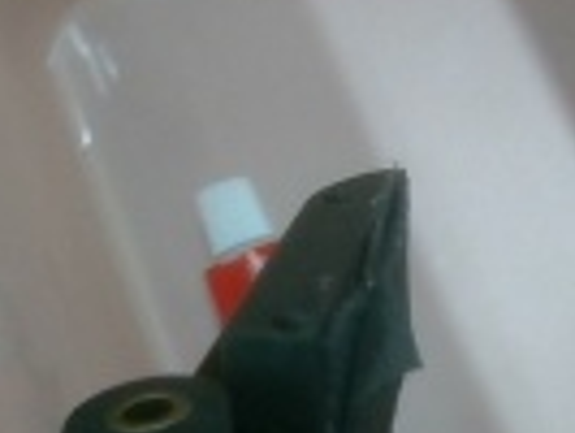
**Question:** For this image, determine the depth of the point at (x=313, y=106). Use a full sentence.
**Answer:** The z-distance from the camera to the point at (x=313, y=106) is 24.7cm.

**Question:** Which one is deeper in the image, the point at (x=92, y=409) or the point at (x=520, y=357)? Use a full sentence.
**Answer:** Of the point at (x=520, y=357) and the point at (x=92, y=409), the camera is farther from the point at (x=520, y=357).

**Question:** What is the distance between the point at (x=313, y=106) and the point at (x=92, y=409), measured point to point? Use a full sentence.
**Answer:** The vector from the point at (x=313, y=106) to the point at (x=92, y=409) has a length of 18.0cm.

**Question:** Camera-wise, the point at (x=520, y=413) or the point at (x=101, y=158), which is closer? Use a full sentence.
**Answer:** In the comparison between the point at (x=520, y=413) and the point at (x=101, y=158), the closer to the camera is the point at (x=520, y=413).

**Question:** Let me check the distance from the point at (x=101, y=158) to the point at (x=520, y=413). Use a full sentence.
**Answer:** Taking depth into account, the point at (x=101, y=158) and the point at (x=520, y=413) are 12.5cm apart.

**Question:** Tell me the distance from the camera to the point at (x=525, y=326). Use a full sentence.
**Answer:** From the lens, the point at (x=525, y=326) is about 22.7cm away.

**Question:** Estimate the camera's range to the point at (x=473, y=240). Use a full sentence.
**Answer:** The point at (x=473, y=240) appears at a camera distance of 23.2cm.

